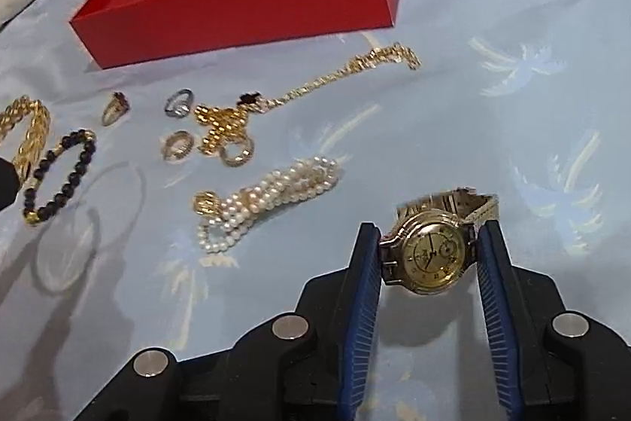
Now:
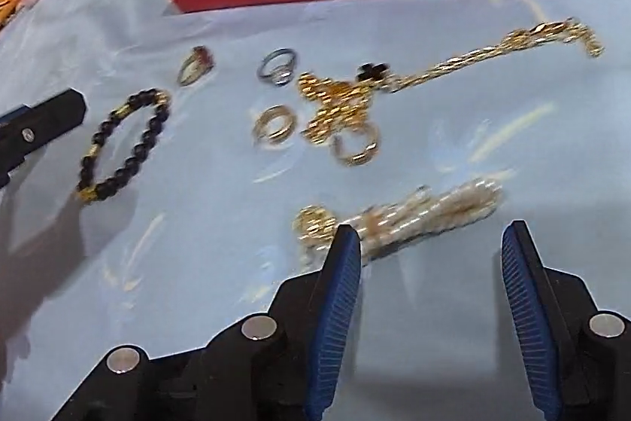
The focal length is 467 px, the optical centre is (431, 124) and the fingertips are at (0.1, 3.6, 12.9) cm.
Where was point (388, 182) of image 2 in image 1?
[259, 174]
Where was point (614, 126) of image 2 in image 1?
[425, 115]
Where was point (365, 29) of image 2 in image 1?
[242, 69]
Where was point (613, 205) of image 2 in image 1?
[421, 169]
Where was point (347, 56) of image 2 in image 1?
[229, 89]
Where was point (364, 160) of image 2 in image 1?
[243, 162]
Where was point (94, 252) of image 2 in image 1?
[38, 261]
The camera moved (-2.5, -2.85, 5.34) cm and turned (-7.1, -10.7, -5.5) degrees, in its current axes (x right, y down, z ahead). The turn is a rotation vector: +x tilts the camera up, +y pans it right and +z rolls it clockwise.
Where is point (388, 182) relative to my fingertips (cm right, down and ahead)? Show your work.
In image 1: (259, 174)
Lens distortion: small
With the camera's turn undone = (259, 174) rotated by (7.1, 10.7, 5.5) degrees = (352, 103)
Parallax in y = 103 - 182 = -79 px
Pixels from centre = 103 - 124 = -21 px
Depth = (focal length * move down - pixels from centre * move ahead) / parallax = (467 * (-2.85) - (-21) * 5.34) / (-79) = (-1330.95 - (-112.14)) / (-79) = -1218.81 / (-79) = 15.4 cm
Right of the camera = (x - centre x) * depth / focal length = (388 - 431) * 15.4 / 467 = -1.4 cm
Down from the camera = (y - centre y) * depth / focal length = (182 - 124) * 15.4 / 467 = 1.9 cm
Offset = (right, down, depth) - fingertips = (-1.4, 1.9, 15.4) - (0.1, 3.6, 12.9) = (-1.5, -1.7, 2.5) cm
Would closing now pinch that exact spot? no
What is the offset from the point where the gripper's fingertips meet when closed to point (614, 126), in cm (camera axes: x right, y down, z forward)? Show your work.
In image 1: (425, 115)
Lens distortion: too large to triangulate
Estimated depth ≈ 15.0 cm
Right of the camera ≈ 6.3 cm
Down from the camera ≈ 0.1 cm
Offset = (right, down, depth) - fingertips = (6.3, 0.1, 15.0) - (0.1, 3.6, 12.9) = (6.2, -3.5, 2.1) cm
Would closing now pinch that exact spot? no
